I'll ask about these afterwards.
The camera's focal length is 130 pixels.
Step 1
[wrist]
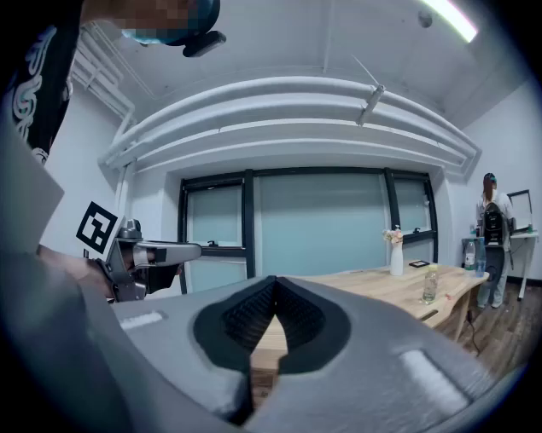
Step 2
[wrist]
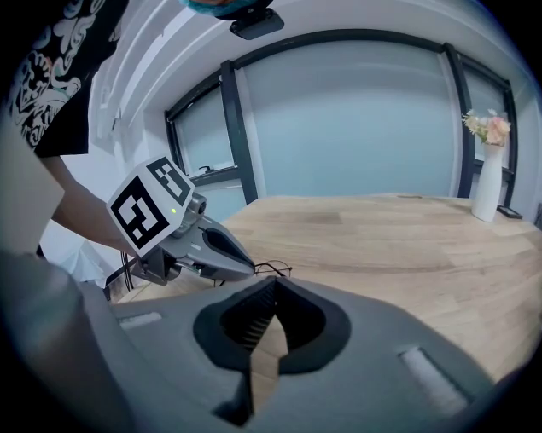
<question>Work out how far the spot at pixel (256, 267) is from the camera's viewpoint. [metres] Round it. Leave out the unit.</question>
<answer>0.2</answer>
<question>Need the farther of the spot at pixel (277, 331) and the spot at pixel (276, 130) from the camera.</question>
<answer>spot at pixel (276, 130)</answer>
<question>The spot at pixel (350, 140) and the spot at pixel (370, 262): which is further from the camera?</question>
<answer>spot at pixel (350, 140)</answer>
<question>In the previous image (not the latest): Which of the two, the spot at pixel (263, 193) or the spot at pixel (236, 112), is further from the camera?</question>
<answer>spot at pixel (263, 193)</answer>
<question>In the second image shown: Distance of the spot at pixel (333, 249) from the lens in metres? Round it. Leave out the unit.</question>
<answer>0.2</answer>
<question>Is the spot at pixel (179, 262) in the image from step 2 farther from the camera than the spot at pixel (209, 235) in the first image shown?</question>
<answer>No.</answer>
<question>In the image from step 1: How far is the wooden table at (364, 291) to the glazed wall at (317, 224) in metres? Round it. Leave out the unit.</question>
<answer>0.9</answer>
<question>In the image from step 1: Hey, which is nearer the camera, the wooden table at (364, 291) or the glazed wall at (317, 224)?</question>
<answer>wooden table</answer>
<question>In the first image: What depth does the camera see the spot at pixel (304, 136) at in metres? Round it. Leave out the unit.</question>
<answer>1.2</answer>
